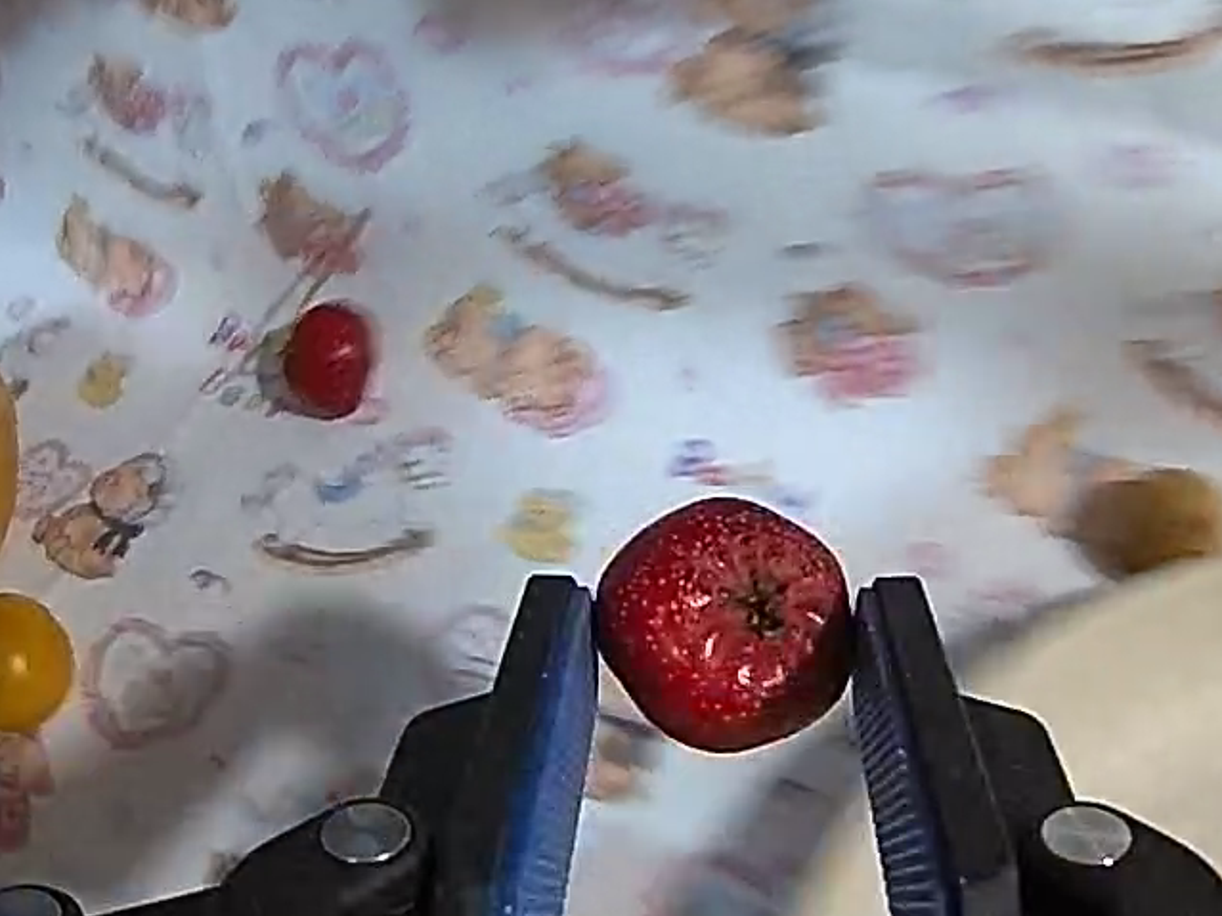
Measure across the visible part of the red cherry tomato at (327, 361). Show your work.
Physical size ~ 2.7 cm
Endpoints: (327, 303), (327, 419)
Size in pixels = 419 - 303 = 116 px
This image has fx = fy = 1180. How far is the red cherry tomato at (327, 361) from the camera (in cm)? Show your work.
Depth = focal length * physical size / size in pixels = 1180 * 2.7 / 116 = 27.5 cm
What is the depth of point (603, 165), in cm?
22.5
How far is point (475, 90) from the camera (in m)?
0.225
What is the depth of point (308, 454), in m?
0.257
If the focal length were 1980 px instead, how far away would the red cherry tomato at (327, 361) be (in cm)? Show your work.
Depth = focal length * physical size / size in pixels = 1980 * 2.7 / 116 = 46.1 cm
